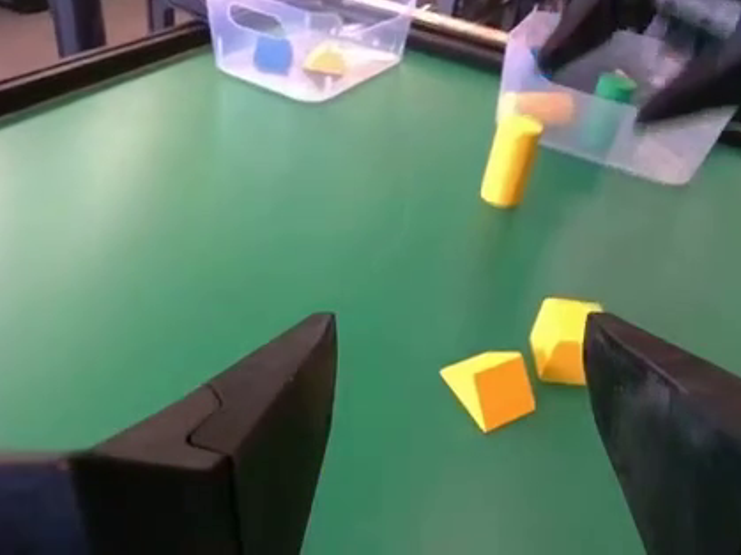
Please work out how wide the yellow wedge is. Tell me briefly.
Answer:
The estimated width of the yellow wedge is 3.4 cm.
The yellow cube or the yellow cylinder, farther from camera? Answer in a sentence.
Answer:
Ranking the yellow cube and the yellow cylinder by depth, the farther comes out as the yellow cylinder.
